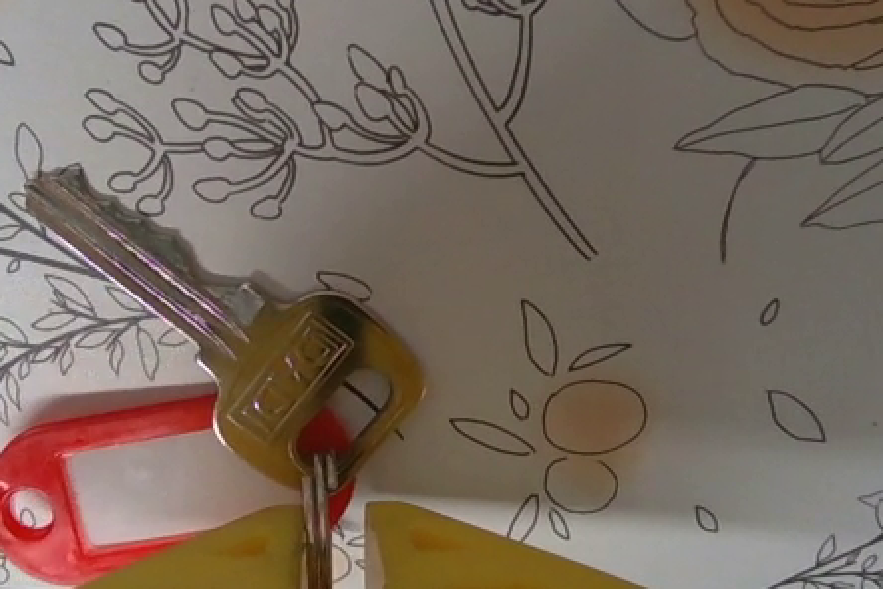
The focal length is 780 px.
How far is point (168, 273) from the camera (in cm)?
9.6
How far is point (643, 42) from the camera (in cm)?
8.3
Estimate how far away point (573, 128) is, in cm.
8.6
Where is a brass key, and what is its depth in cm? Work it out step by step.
Location: (275, 357)
Edges: (46, 172), (378, 445)
Span in the image = √((378 − 46)² + (445 − 172)²) = 430 px
Real span ≈ 5.4 cm
Depth = focal length × real span / span in the image = 780 × 5.4 / 430 = 9.8 cm
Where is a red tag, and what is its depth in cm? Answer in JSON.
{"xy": [54, 550], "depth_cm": 10.7}
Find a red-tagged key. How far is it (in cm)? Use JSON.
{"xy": [191, 490], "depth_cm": 10.5}
